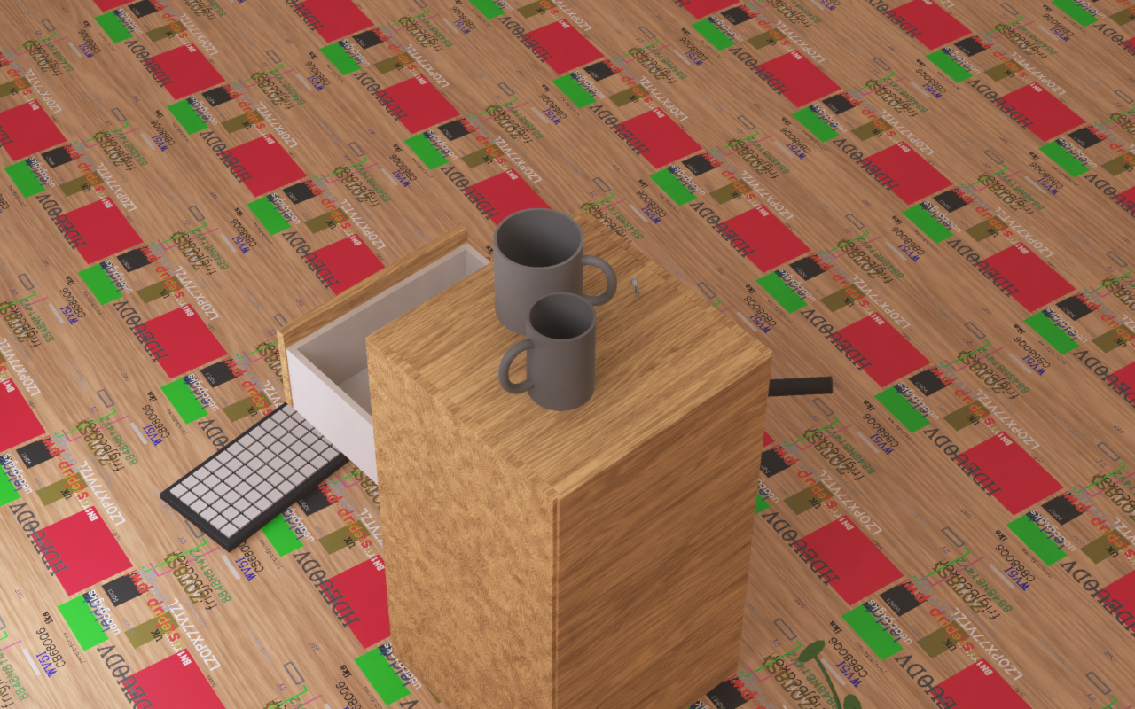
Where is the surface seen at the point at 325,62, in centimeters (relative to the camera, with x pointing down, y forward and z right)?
(-45.5, 332.1, -37.6)

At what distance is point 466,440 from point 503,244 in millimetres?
209

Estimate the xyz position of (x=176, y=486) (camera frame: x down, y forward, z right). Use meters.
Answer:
(0.167, 2.694, -0.493)

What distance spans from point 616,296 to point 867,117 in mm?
1157

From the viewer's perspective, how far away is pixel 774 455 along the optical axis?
2761mm

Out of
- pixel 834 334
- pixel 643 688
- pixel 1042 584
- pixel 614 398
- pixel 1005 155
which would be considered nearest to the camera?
pixel 614 398

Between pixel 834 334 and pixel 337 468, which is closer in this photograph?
pixel 337 468

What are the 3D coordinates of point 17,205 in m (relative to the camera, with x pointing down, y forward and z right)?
(-0.216, 3.085, -0.795)

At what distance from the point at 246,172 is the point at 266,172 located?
0.030 metres

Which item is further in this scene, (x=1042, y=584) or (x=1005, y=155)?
(x=1005, y=155)

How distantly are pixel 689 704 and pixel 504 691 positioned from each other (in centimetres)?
26.5

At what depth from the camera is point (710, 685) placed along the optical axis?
8.192ft

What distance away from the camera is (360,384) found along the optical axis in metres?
2.465

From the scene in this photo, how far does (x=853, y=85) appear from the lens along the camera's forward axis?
329.2cm

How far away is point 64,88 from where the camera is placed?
327.2 cm

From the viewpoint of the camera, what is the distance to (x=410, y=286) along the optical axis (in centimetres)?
245.3

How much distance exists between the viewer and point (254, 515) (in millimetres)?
2663

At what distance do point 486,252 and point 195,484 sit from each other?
0.573 m

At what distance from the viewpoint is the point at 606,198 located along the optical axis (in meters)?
3.107

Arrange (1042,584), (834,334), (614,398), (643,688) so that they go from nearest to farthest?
(614,398) < (643,688) < (1042,584) < (834,334)

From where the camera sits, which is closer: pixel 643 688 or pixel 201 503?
pixel 643 688

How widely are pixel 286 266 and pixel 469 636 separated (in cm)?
85.0

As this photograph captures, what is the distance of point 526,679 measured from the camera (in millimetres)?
2265
